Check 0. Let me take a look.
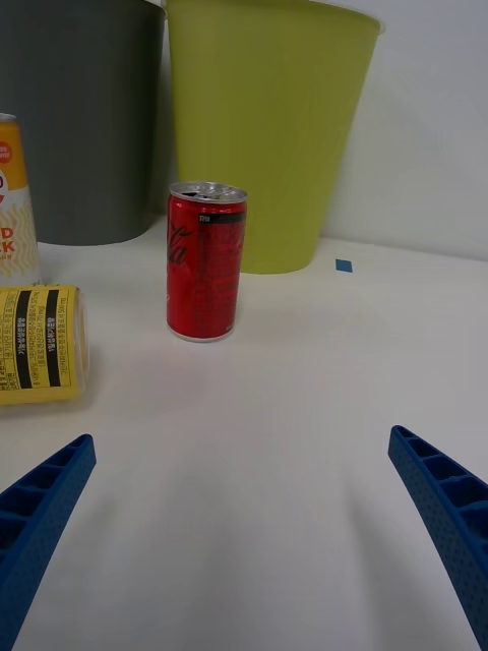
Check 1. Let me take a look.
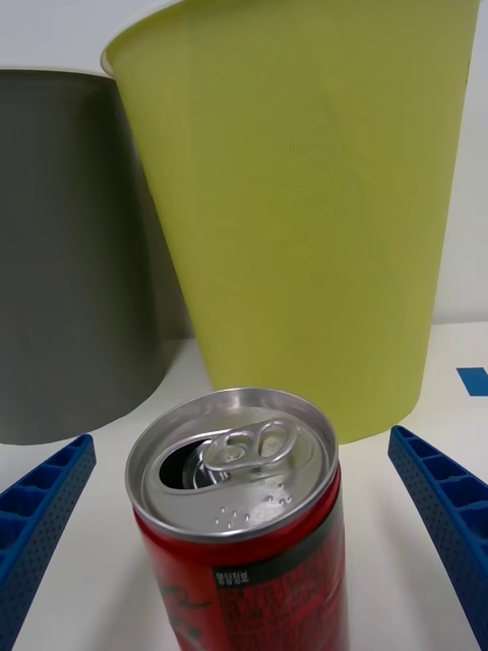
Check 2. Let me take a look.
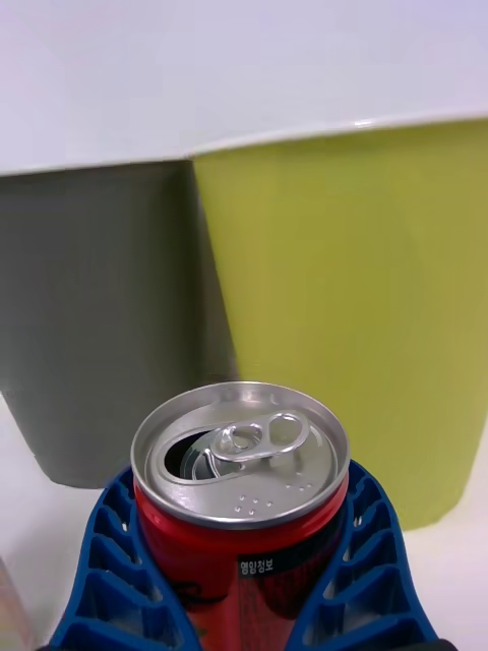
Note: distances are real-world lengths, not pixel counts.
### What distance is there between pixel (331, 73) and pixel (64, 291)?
25.2 centimetres

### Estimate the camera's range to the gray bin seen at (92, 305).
23.9 centimetres

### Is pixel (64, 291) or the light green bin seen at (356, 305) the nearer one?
the light green bin seen at (356, 305)

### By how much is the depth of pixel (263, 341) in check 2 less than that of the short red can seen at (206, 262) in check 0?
4.4 centimetres

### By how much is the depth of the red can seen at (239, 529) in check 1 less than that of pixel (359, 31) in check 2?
20.9 centimetres

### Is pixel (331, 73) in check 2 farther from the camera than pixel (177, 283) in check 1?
no

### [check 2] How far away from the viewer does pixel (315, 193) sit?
16.1 centimetres

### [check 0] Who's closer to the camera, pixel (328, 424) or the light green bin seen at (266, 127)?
pixel (328, 424)

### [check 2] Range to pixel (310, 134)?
15.0 centimetres

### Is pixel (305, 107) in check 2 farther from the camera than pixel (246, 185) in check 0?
no

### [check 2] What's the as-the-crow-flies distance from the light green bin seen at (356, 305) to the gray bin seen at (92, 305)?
15.3 centimetres

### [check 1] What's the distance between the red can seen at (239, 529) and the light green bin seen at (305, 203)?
14.3 centimetres

